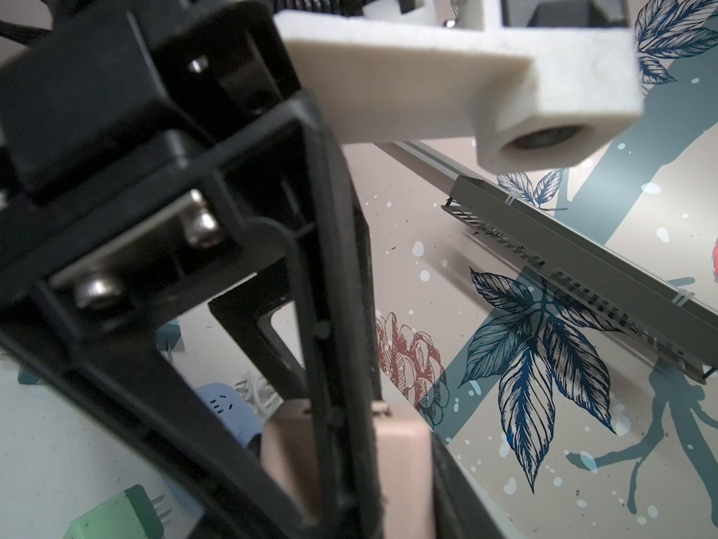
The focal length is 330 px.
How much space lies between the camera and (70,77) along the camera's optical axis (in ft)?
0.158

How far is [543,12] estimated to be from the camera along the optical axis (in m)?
0.073

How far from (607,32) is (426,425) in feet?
0.298

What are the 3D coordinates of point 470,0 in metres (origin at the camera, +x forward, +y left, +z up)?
(0.076, -0.025, 0.058)

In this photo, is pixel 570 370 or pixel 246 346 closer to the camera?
pixel 246 346

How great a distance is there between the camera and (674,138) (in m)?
0.573

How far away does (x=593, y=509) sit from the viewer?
0.561 meters

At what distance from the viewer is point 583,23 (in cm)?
7.3

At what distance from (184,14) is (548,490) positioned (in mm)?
753

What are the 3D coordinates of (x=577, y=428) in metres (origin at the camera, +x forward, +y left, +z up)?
(0.587, -0.366, -0.251)

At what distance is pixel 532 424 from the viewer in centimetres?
61.9

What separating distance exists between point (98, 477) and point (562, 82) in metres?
0.366

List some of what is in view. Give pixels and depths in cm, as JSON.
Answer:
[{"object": "mint plug", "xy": [113, 527], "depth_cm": 21.9}]

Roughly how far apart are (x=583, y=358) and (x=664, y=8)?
60.2 cm

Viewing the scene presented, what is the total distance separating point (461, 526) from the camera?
0.214ft

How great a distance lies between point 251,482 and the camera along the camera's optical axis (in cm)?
6.5

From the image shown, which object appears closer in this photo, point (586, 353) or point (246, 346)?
point (246, 346)
